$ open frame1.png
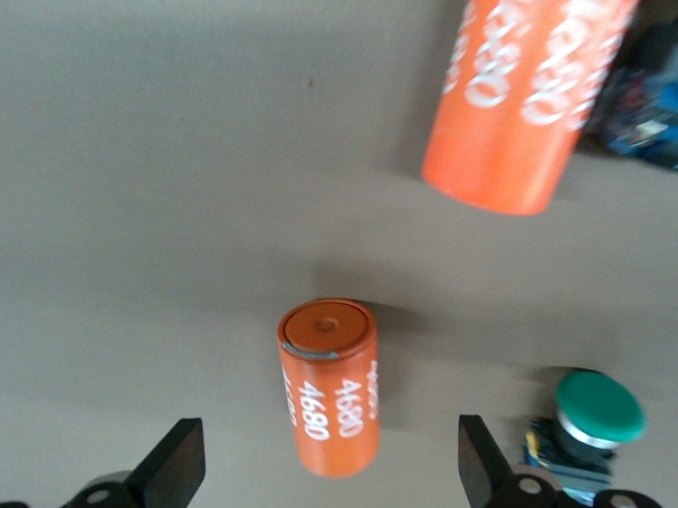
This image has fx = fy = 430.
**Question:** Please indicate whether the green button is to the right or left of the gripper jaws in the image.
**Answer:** Right

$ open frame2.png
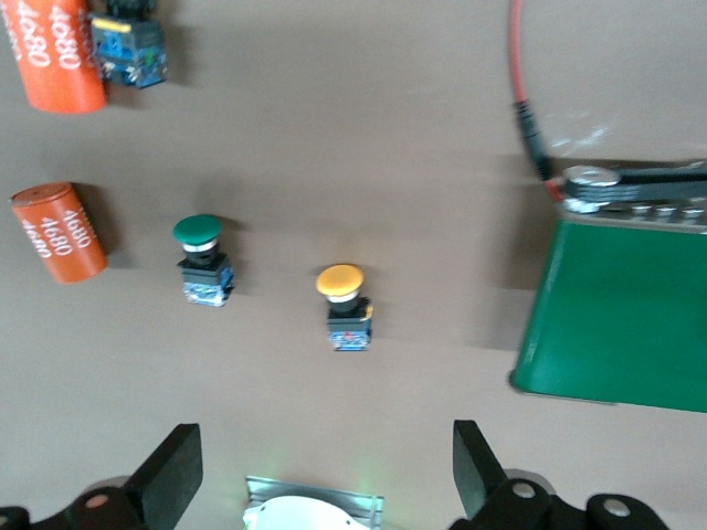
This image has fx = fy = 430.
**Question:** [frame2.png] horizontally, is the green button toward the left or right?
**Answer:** Left

